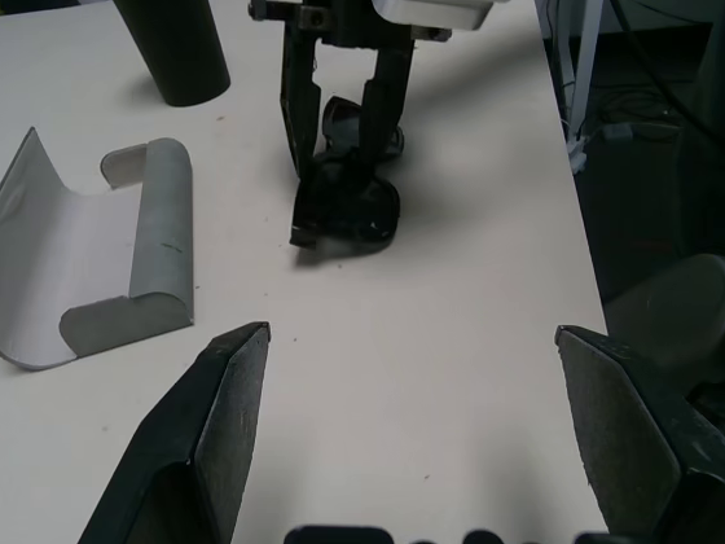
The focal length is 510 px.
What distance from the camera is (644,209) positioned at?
4.552ft

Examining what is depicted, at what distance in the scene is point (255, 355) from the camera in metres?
0.12

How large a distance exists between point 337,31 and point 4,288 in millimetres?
193

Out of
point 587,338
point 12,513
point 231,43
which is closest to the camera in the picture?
point 587,338

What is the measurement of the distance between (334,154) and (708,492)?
0.773 ft

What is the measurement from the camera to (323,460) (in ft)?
0.59

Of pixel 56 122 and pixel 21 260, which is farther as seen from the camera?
pixel 56 122

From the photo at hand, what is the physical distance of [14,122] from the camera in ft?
1.53

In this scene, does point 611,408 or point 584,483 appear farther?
point 584,483

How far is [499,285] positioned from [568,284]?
1.14 inches

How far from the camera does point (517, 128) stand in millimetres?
316

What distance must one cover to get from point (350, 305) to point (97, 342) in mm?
118

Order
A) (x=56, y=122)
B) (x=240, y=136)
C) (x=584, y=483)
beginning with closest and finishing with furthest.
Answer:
(x=584, y=483)
(x=240, y=136)
(x=56, y=122)

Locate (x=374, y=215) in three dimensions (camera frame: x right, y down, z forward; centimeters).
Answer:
(0.6, -2.8, 25.2)

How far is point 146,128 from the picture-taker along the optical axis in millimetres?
407

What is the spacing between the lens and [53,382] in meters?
0.23

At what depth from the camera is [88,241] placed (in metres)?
0.30

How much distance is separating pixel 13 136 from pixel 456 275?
42.2 centimetres

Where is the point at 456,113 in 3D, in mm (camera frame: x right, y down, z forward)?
(63, -107, 343)

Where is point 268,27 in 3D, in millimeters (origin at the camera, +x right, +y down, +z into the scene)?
(-101, -263, 549)

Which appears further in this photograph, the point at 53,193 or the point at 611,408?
the point at 53,193

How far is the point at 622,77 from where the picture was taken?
6.251 ft

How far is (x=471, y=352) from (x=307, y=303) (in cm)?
7.9
